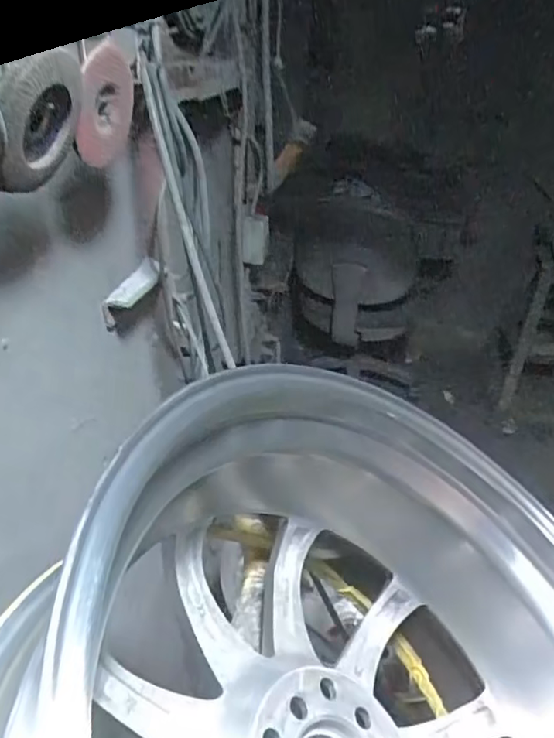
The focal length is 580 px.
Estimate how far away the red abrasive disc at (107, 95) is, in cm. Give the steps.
Opposite edges: (109, 37), (98, 168)
Real span ≈ 11.3 cm
Span in pixels = sqrt((109 - 98)^2 + (168 - 37)^2) = 131 px
Depth = focal length * real span / span in pixels = 580 * 11.3 / 131 = 50.0 cm
